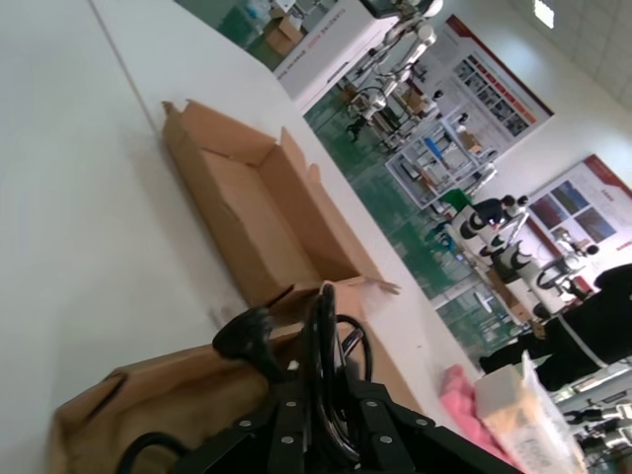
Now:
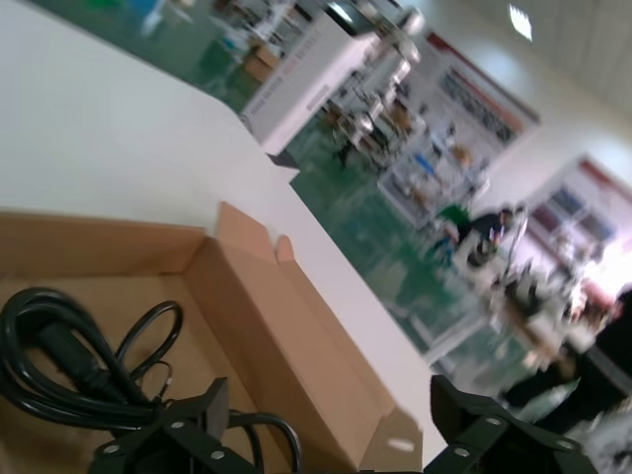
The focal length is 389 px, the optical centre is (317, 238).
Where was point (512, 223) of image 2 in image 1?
[513, 210]
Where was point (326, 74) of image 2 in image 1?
[347, 50]
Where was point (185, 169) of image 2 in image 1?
[247, 109]
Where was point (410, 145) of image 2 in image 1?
[420, 128]
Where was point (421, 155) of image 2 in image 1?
[430, 139]
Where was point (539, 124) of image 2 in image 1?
[551, 117]
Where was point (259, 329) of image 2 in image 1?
[306, 200]
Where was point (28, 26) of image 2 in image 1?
out of view
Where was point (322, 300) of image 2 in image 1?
[339, 213]
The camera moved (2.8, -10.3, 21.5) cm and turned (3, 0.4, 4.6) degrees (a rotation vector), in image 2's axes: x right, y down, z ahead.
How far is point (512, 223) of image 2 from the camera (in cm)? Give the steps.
In image 1: (513, 210)
Lens distortion: small
Without the rotation = (513, 210) rotated by (-3, -0.4, -4.6) degrees = (507, 215)
Parallax in y = 215 - 223 = -8 px, too small to triangulate
Depth ≈ 617.3 cm
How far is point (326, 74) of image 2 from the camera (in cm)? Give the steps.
In image 1: (347, 50)
Lens distortion: small
Without the rotation = (347, 50) rotated by (-3, -0.4, -4.6) degrees = (330, 73)
Parallax in x = 330 - 326 = 4 px, too small to triangulate
Depth ≈ 229.5 cm
